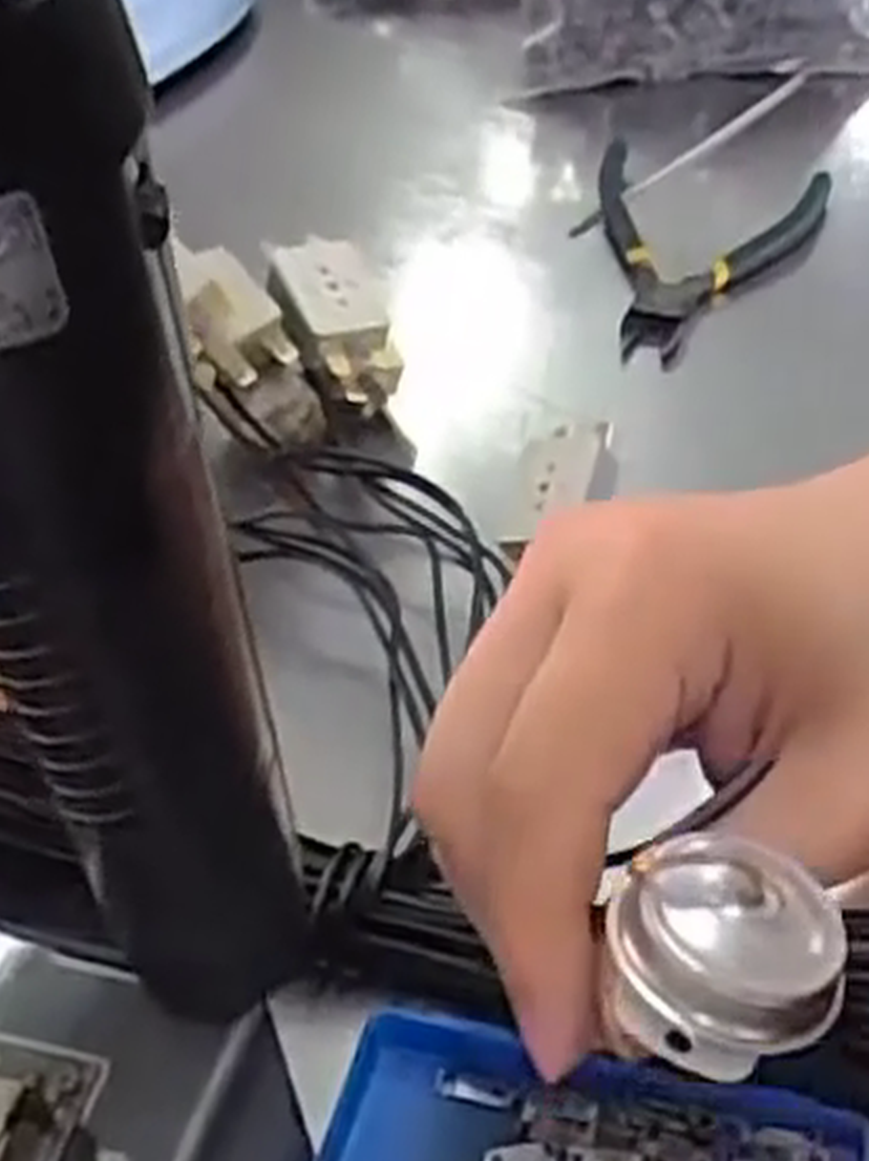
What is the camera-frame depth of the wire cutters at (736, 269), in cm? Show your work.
Edge pixels: (595, 219), (825, 219)
Actual size across the line of sight ≈ 8.7 cm
Size in the image = 825 - 595 = 230 px
Focal length ≈ 1520 px
Distance = focal length × actual size / size in the image = 1520 × 8.7 / 230 = 57.5 cm
